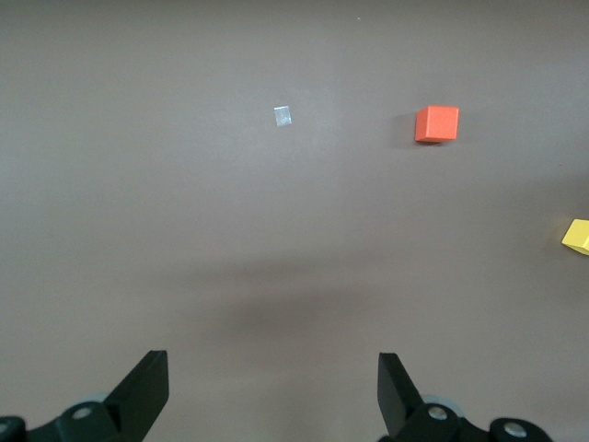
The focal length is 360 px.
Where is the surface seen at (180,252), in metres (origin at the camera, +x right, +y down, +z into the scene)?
(-0.196, 0.047, 0.600)

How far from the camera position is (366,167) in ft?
1.964

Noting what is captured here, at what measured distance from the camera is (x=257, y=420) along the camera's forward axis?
648 mm

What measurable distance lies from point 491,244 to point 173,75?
24.01 inches

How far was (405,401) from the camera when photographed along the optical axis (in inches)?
4.50

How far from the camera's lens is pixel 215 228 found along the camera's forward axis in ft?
1.960

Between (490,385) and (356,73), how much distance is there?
61.8 cm

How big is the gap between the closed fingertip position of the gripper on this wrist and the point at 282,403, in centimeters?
55.0

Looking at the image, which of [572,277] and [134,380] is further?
[572,277]

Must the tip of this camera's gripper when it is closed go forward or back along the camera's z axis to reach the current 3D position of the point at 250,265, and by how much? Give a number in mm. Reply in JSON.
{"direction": "forward", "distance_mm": 445}

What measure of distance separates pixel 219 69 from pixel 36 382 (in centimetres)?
61.9

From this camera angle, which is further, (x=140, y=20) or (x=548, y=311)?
(x=548, y=311)

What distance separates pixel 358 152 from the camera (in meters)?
0.595

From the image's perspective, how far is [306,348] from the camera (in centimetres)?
63.5

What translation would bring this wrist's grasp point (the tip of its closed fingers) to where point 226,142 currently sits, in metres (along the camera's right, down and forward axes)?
(-0.104, -0.197, 0.415)

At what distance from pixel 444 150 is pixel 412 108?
0.293ft

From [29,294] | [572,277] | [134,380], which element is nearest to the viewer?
[134,380]

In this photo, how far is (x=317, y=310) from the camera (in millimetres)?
628

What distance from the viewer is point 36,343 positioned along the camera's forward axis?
1.989ft

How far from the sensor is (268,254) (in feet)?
1.997

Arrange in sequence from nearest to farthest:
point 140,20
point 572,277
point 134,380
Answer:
point 134,380 < point 140,20 < point 572,277

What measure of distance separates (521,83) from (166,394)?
691 mm

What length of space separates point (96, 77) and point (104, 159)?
127 mm

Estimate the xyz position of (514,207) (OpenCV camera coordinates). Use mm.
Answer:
(383, -30, 623)

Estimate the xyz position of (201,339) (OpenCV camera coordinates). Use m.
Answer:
(-0.168, 0.200, 0.622)

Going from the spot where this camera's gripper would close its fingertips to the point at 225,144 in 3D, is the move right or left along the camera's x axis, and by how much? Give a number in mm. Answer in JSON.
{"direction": "left", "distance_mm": 108}

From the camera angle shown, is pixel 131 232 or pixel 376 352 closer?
pixel 131 232
